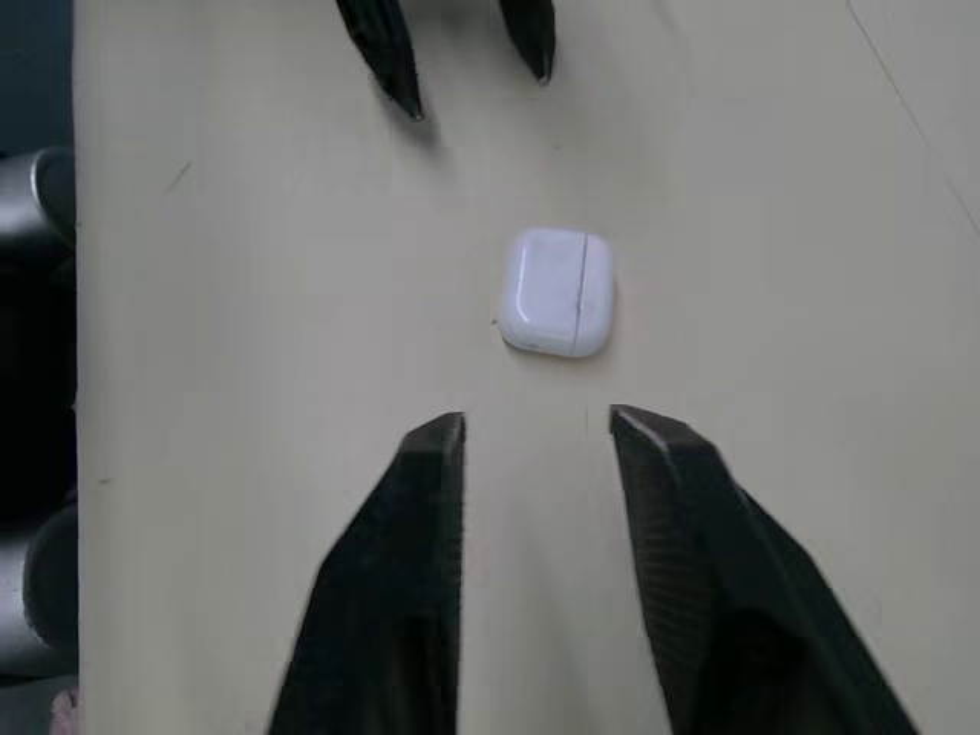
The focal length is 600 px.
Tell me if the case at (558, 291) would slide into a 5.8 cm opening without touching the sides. Yes.
